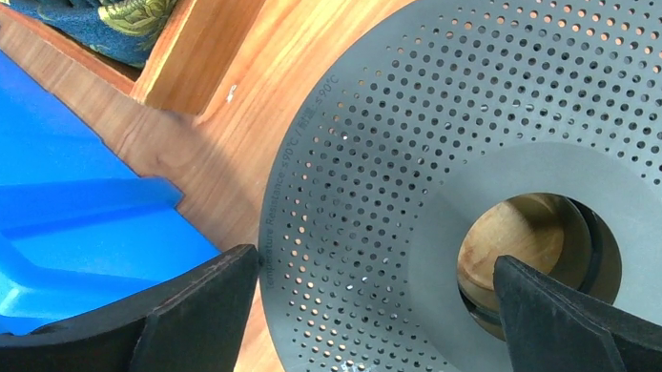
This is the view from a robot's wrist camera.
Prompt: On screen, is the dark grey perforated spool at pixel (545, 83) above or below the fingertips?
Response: The dark grey perforated spool at pixel (545, 83) appears above the fingertips in the 2D image.

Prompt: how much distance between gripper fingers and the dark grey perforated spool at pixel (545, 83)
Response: That's about 8.1 cm.

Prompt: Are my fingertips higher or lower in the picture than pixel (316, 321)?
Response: The fingertips are higher in the picture.

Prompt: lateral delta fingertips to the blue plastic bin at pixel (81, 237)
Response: Around 10.8 cm to the left.

